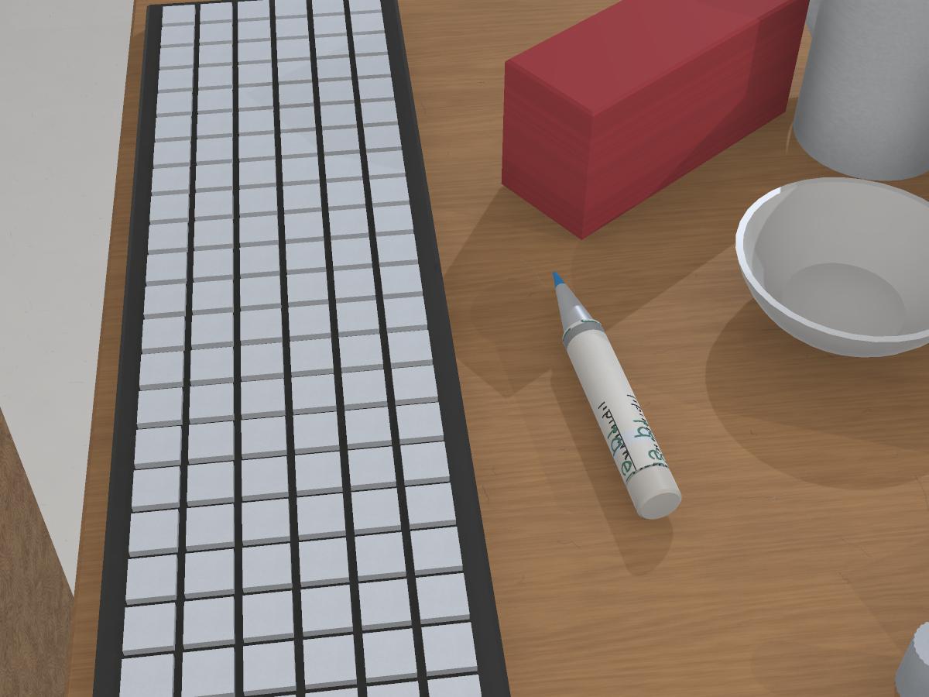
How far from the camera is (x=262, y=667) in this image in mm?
413

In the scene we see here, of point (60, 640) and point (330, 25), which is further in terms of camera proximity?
point (60, 640)

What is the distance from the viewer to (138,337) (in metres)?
0.517

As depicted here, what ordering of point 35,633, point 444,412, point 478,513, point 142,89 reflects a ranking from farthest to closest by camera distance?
point 35,633, point 142,89, point 444,412, point 478,513

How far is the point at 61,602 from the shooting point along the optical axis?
3.815 feet

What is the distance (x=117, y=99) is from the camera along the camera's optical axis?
180.1 centimetres

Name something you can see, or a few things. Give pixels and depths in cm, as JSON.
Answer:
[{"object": "bowl", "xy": [841, 264], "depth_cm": 56.1}, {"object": "block", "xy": [642, 101], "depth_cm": 54.7}]

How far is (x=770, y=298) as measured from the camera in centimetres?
50.7

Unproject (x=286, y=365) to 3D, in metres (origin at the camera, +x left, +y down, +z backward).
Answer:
(0.069, 0.006, -0.507)

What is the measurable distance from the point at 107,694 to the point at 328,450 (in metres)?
0.115

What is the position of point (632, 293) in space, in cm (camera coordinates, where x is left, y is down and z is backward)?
(-7.1, -2.3, -55.4)

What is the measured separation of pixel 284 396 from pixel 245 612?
95 mm

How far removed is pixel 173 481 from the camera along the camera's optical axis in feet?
1.522

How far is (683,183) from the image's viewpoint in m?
0.604

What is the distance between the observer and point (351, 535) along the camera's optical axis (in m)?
0.452

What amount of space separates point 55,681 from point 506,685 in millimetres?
810

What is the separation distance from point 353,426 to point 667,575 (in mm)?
125

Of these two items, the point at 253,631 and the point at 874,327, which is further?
the point at 874,327
